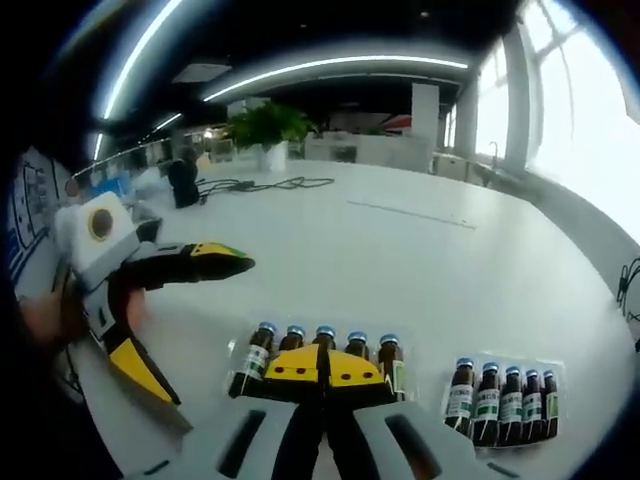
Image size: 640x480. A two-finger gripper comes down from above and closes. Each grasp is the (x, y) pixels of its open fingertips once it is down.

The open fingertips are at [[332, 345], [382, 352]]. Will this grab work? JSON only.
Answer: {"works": false, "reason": "blocked"}

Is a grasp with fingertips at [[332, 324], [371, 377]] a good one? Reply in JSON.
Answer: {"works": false, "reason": "blocked"}

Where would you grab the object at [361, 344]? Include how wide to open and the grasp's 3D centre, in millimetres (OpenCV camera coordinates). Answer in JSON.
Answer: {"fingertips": [[348, 373], [362, 327]], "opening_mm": 47, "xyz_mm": [19, 81, 153]}

